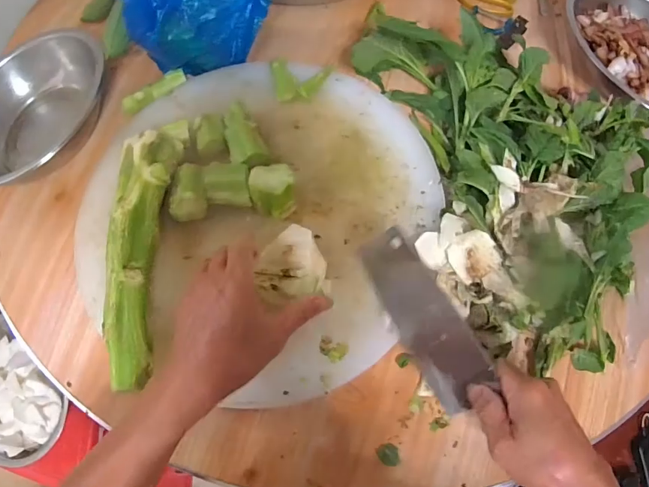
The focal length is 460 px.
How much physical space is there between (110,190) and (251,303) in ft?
0.89

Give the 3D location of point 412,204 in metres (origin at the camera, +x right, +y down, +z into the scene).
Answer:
(0.094, -0.041, 0.485)

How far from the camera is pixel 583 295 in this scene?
45.3 centimetres

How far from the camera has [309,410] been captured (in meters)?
0.45

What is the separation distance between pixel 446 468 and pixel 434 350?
0.13m

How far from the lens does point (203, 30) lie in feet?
1.64

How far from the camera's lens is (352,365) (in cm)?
42.2

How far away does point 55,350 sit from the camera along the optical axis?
1.530 ft

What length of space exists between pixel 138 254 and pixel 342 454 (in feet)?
0.94

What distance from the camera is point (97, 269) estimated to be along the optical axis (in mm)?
470

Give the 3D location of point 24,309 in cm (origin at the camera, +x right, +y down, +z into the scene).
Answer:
(-37.2, 8.8, 48.8)

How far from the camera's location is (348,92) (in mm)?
545

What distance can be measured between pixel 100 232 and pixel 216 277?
0.21m

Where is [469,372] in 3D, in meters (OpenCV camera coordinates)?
(0.127, 0.111, 0.375)

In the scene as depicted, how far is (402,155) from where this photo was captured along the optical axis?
0.51 metres

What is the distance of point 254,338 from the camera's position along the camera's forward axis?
1.091ft
